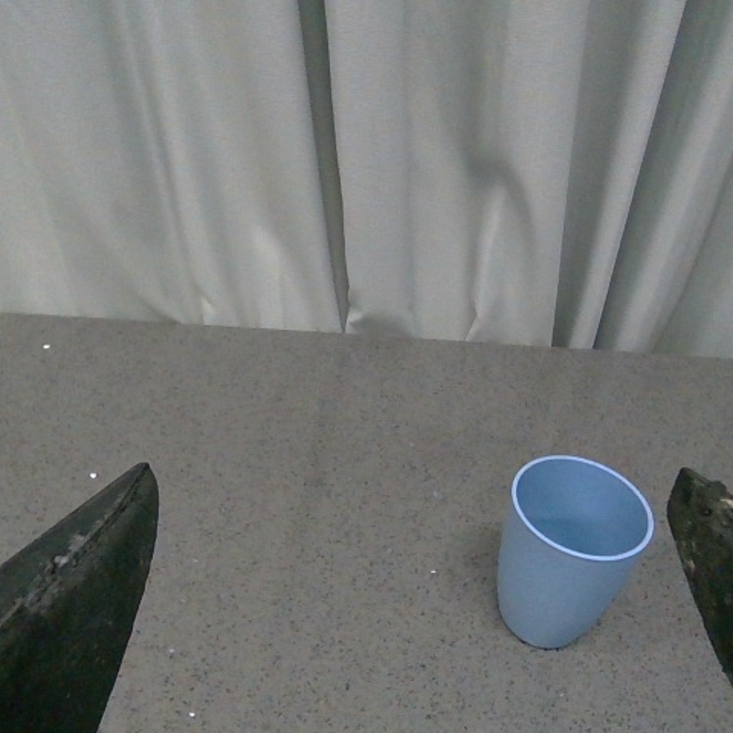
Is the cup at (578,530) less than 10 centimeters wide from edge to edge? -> Yes.
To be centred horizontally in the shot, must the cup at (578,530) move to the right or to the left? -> left
